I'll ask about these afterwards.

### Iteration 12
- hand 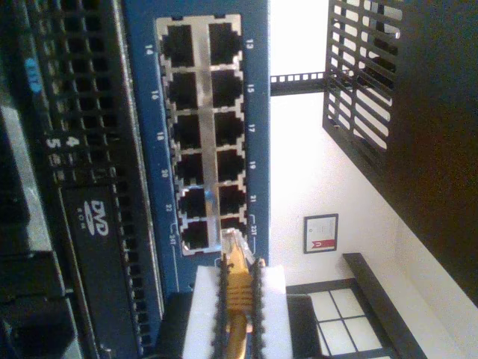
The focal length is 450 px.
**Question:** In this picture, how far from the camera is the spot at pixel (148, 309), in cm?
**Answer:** The camera is 16.8 cm from the spot at pixel (148, 309).

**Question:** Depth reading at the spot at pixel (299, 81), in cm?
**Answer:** The camera is 90.8 cm from the spot at pixel (299, 81).


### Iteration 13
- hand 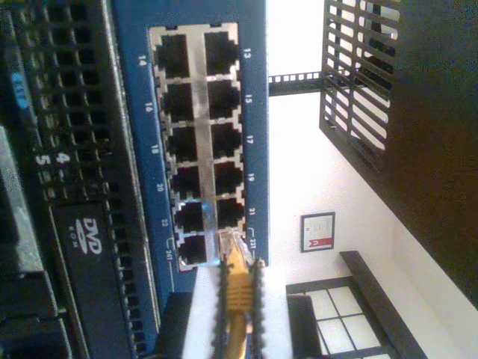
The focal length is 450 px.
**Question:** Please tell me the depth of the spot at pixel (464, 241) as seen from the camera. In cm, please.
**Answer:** Maybe 30.8 cm.


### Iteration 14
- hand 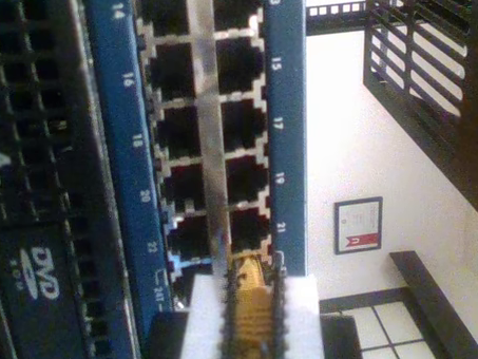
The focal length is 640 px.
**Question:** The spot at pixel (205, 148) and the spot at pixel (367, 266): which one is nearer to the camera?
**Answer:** Going with the spot at pixel (205, 148).

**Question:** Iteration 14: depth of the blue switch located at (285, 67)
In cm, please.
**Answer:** Roughly 13.4 cm from the viewpoint.

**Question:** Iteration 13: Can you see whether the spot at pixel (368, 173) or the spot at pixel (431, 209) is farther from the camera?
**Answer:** I'd go with the spot at pixel (368, 173).


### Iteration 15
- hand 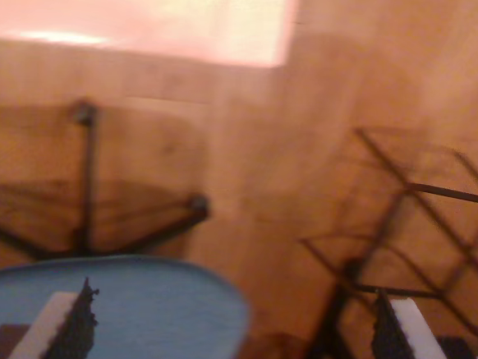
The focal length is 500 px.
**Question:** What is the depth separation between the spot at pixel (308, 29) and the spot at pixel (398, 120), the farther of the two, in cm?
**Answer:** Looks like 7.2 cm.

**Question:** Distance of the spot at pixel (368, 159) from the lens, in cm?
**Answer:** Estimated at 40.2 cm.

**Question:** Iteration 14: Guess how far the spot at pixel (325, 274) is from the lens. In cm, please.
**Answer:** It's about 473.7 cm away.

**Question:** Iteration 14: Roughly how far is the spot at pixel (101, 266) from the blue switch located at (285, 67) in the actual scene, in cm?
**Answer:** I get 5.7 cm.

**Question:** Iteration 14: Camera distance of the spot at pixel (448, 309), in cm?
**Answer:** That's 432.6 cm.

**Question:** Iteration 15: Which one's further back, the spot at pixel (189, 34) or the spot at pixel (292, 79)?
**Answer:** It would be the spot at pixel (292, 79).

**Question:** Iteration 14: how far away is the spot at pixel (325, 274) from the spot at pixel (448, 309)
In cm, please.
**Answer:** About 89.0 cm apart.

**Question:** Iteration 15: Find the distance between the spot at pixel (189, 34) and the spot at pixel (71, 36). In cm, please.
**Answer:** It comes to 6.5 cm.

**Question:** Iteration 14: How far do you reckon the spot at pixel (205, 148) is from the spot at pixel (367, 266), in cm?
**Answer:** Roughly 478.2 cm in a straight line.

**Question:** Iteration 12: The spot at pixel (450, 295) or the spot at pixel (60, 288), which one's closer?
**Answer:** The spot at pixel (60, 288) is in front.

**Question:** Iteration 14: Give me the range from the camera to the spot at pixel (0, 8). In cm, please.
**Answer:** Close to 10.9 cm.

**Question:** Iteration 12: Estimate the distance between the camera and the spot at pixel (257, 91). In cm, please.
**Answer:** It's about 14.8 cm away.

